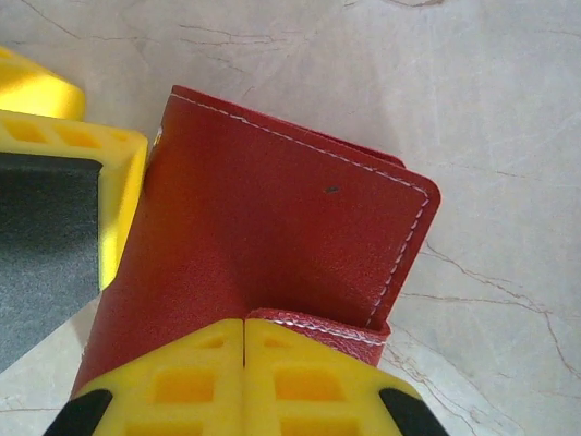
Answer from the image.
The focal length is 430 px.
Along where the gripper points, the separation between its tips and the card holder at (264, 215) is 0.026 m.
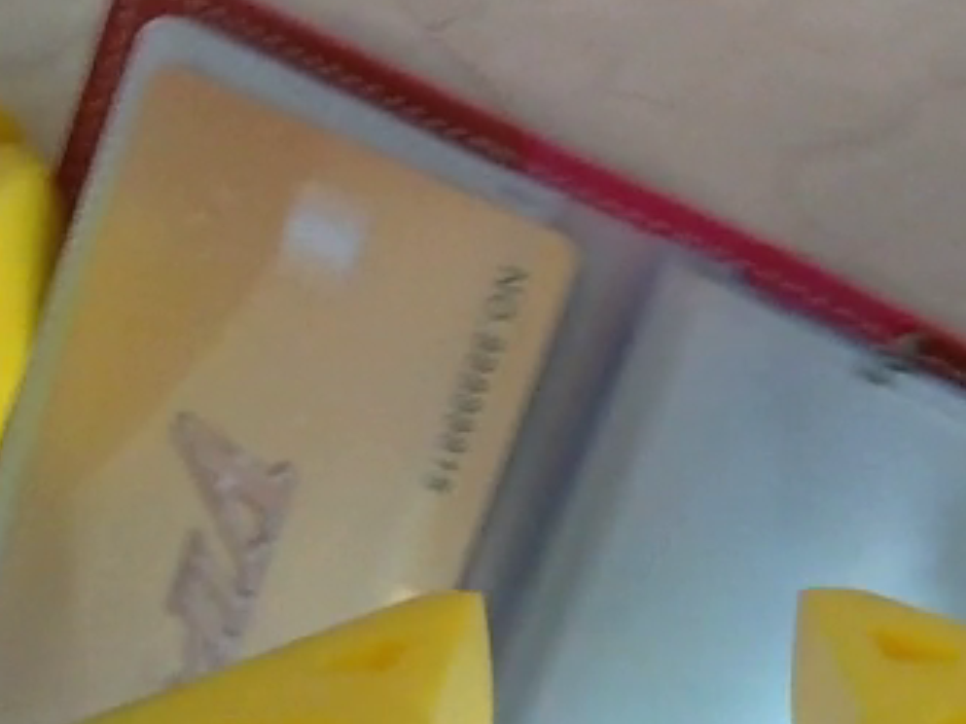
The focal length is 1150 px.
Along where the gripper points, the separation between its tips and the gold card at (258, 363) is 0.038 m.
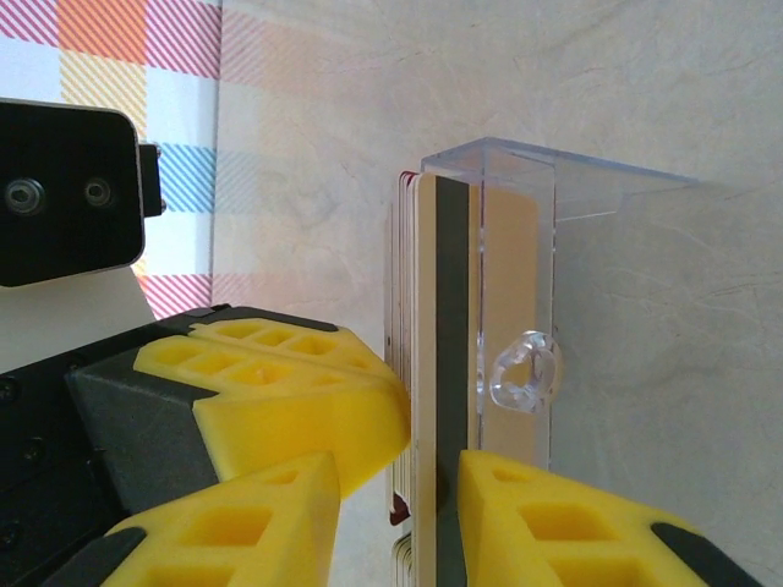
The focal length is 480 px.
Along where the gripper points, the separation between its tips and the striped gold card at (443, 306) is 0.014 m.
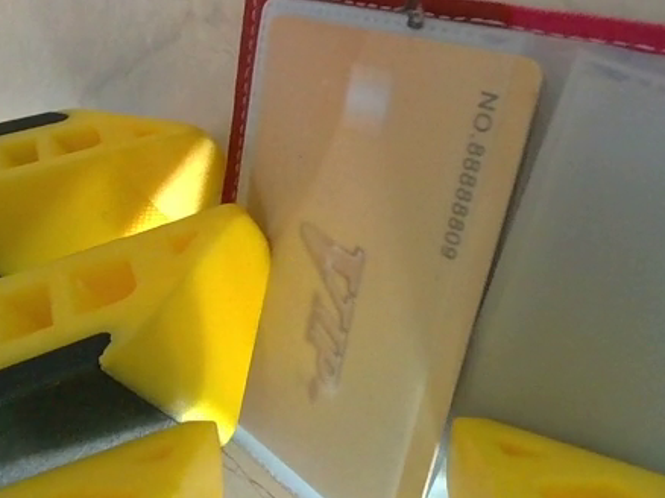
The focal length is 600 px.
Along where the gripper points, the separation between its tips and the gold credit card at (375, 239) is 0.022 m.
